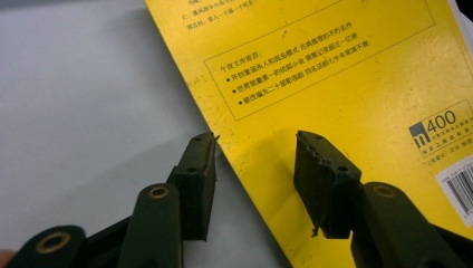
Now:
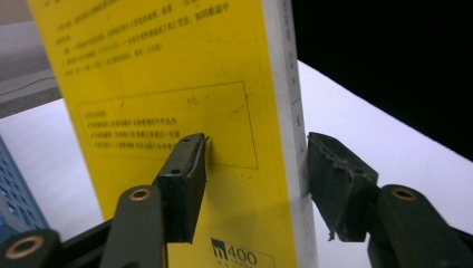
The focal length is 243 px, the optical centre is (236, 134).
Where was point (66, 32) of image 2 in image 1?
out of view
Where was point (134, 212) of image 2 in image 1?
on the gripper
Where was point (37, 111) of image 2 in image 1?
out of view
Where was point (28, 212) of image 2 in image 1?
out of view
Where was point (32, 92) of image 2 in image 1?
out of view
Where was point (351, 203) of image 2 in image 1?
on the gripper
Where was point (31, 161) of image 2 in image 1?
out of view
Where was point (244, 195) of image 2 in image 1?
out of view
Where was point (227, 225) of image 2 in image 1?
out of view
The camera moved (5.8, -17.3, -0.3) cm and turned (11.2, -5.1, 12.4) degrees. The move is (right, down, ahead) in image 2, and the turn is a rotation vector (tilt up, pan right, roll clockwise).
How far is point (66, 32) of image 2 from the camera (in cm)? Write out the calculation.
Match in image 1: out of view, so can't triangulate
Depth by eye ~ 15.4 cm
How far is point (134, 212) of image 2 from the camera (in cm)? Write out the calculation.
Match in image 1: it moves with the camera, so can't triangulate
Depth by eye ~ 5.9 cm
